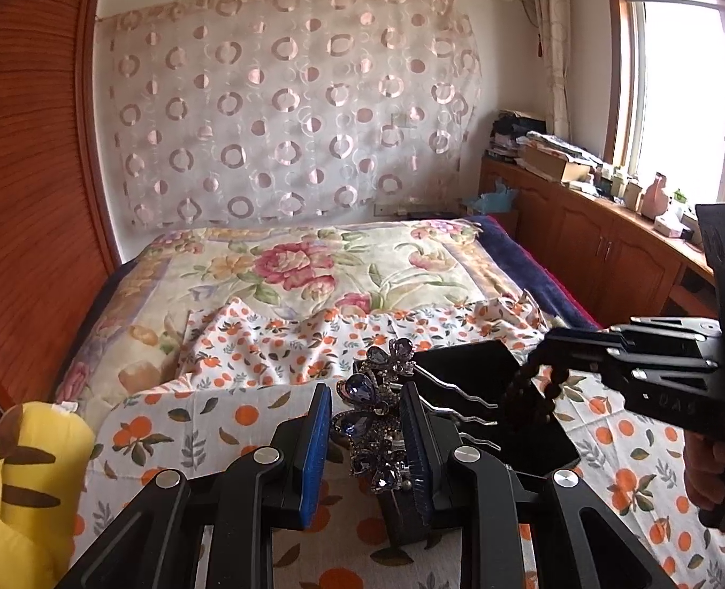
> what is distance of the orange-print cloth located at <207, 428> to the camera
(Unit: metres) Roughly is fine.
0.24 m
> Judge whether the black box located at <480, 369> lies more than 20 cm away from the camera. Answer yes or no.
Yes
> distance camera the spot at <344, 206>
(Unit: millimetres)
2032 mm
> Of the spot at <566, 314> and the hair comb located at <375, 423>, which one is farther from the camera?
The spot at <566, 314>
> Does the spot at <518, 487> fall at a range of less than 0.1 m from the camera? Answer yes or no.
Yes
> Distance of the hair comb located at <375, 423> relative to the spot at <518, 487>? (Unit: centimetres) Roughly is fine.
6 cm
